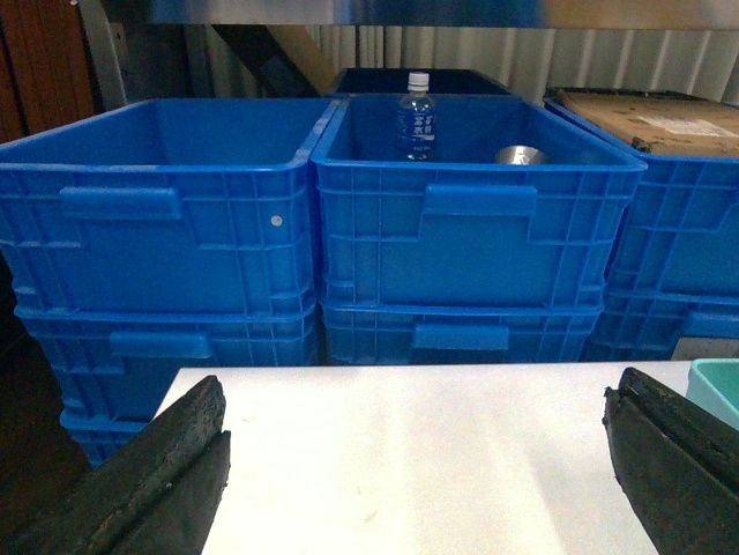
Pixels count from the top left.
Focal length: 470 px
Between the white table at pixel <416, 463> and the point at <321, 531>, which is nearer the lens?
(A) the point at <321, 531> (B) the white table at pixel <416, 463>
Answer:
(A) the point at <321, 531>
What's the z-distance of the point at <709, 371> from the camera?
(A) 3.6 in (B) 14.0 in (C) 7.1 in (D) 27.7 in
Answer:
(B) 14.0 in
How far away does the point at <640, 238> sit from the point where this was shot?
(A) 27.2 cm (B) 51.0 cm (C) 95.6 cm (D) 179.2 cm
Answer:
(B) 51.0 cm
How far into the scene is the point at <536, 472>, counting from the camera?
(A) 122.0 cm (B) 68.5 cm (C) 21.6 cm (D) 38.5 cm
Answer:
(D) 38.5 cm
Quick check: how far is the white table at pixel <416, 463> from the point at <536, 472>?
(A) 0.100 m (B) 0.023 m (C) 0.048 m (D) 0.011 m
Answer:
(A) 0.100 m
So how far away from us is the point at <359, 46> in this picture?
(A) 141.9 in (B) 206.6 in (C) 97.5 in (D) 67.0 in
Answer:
(D) 67.0 in
